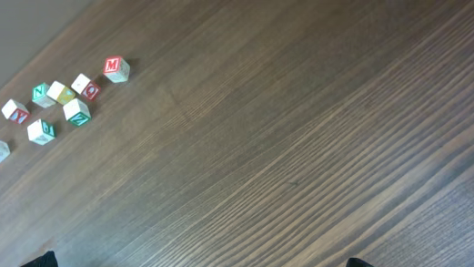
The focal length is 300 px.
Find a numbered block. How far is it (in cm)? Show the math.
Pixel: (116, 67)
Endpoints: (116, 56), (116, 82)
Size in pixels = 82 - 56 = 26 px
Real size ≈ 4.1 cm
Distance = focal length × real size / size in pixels = 300 × 4.1 / 26 = 47.3 cm
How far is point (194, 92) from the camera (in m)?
0.456
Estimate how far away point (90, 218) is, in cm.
45.2
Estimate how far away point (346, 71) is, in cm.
38.7
